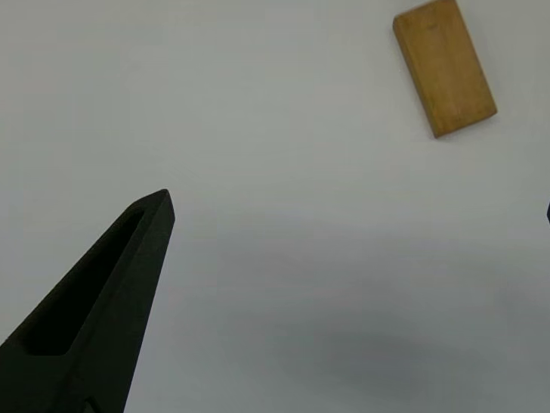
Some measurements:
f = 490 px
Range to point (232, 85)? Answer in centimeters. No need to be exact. approx. 27 cm
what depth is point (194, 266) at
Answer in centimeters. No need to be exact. approx. 27 cm
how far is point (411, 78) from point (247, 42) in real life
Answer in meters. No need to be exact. approx. 0.09 m
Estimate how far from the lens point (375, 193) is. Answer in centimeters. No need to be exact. approx. 26 cm
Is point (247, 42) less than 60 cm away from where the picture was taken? yes
